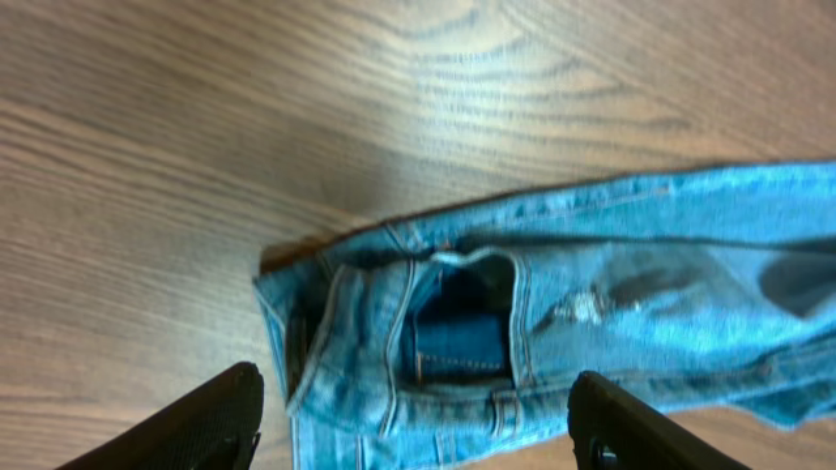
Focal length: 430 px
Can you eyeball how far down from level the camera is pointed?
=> 67 deg
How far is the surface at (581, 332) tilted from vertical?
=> 73 deg
